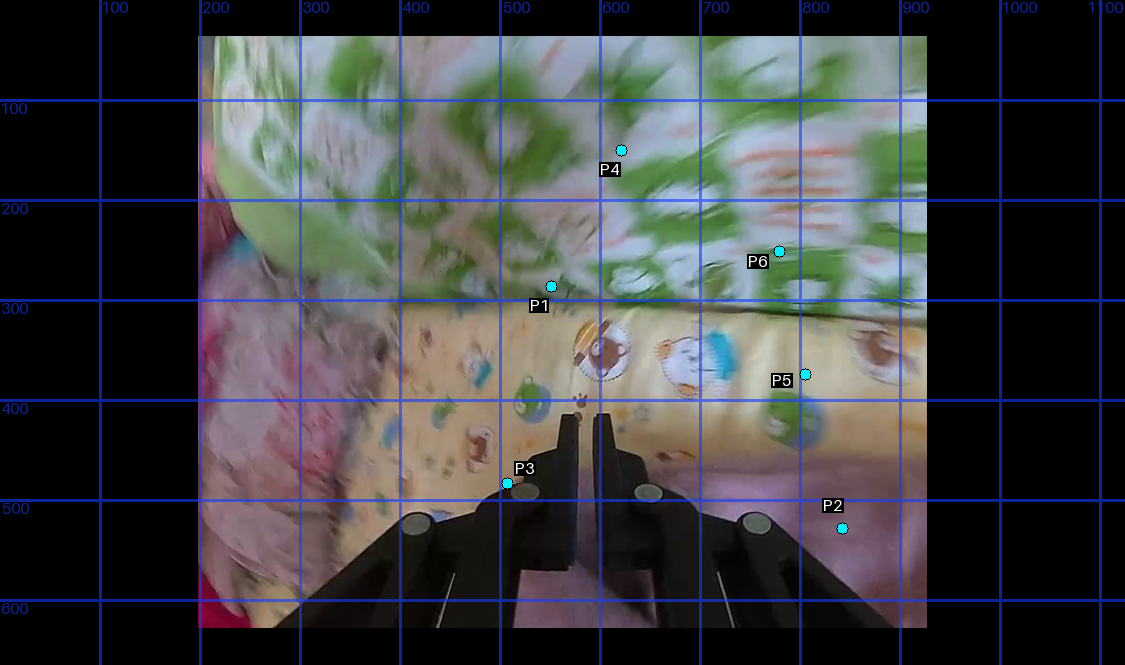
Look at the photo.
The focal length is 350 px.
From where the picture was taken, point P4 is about 4.7 inches away.
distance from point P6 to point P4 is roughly 3.2 inches
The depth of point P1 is 9.0 inches.
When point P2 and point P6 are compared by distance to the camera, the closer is point P2.
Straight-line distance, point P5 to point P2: 2.7 inches.
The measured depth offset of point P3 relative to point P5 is 2.8 inches.
